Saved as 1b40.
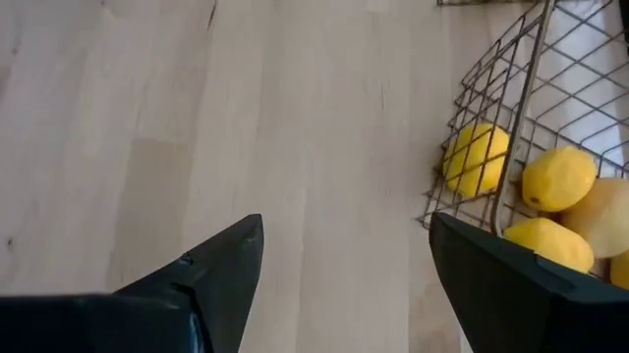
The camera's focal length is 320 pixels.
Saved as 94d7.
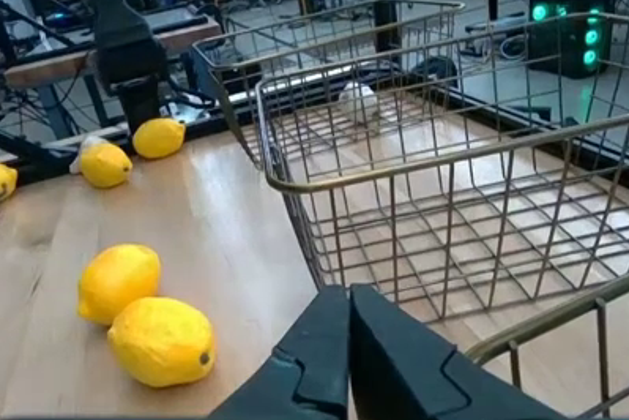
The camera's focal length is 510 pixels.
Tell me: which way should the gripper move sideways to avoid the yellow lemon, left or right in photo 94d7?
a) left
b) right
b)
